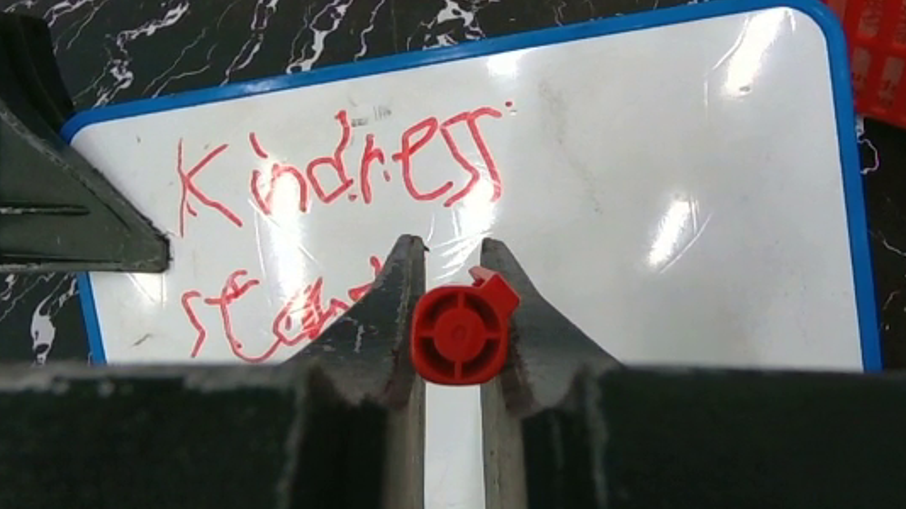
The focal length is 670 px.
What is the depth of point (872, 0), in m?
0.286
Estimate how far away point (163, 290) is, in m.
0.266
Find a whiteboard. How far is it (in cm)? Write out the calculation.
Pixel: (657, 158)
Edge pixels: (172, 251), (858, 176)
Apparent size = sqrt((858 - 172)^2 + (251 - 176)^2) = 690 px
True size ≈ 25.3 cm
Depth = focal length * true size / apparent size = 670 * 25.3 / 690 = 24.6 cm
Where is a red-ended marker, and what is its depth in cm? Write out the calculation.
Pixel: (462, 319)
Edge pixels: (415, 315), (508, 337)
Apparent size = sqrt((508 - 415)^2 + (337 - 315)^2) = 96 px
True size ≈ 1.3 cm
Depth = focal length * true size / apparent size = 670 * 1.3 / 96 = 9.1 cm
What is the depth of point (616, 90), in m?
0.230
